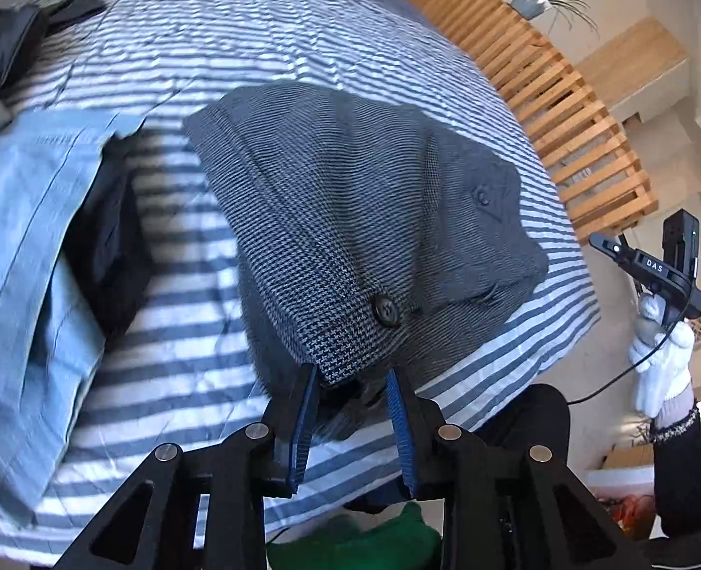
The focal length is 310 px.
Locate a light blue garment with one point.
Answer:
[19,251]

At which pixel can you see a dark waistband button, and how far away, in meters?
(385, 309), 0.158 meters

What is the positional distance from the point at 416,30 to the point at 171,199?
0.771 metres

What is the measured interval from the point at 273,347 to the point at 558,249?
52.9 cm

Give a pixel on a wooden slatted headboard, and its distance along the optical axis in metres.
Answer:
[575,117], 0.551 metres

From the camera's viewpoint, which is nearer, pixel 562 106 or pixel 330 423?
pixel 330 423

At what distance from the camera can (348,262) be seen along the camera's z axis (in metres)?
0.161

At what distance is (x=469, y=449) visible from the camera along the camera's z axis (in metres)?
0.064

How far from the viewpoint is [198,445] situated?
0.136 m

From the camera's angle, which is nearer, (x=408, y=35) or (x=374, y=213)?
(x=374, y=213)

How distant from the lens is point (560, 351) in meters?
0.352

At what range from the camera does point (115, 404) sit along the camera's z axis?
12.0 cm

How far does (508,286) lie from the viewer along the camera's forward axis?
0.969ft

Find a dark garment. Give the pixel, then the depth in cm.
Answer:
[107, 241], 12.1 cm

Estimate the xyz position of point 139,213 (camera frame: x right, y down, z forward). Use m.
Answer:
(-0.137, -0.047, 0.159)

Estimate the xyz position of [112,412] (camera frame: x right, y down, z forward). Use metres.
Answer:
(-0.130, 0.069, 0.117)

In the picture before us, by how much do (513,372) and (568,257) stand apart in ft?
1.159

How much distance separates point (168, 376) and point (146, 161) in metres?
0.149

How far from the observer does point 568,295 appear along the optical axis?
0.420 m

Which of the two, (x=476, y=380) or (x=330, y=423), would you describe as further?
(x=476, y=380)

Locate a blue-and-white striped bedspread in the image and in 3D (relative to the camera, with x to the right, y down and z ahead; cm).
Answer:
(192, 311), at (-9.2, 1.5, 16.0)

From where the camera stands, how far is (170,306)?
0.154 metres
